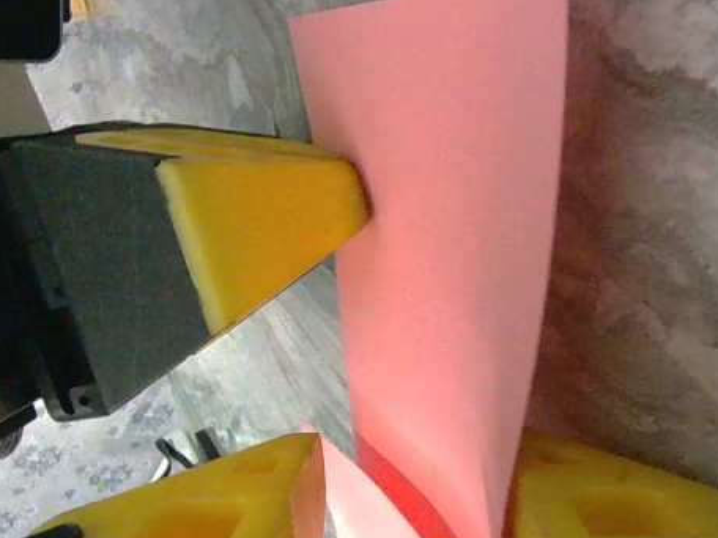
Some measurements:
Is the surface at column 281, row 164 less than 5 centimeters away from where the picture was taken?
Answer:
no
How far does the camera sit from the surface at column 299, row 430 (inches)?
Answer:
10.1 inches
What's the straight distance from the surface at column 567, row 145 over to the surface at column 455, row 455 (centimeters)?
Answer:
7.1 centimeters
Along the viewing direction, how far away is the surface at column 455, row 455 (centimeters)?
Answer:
12.4 centimeters
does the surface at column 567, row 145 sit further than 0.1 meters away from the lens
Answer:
no
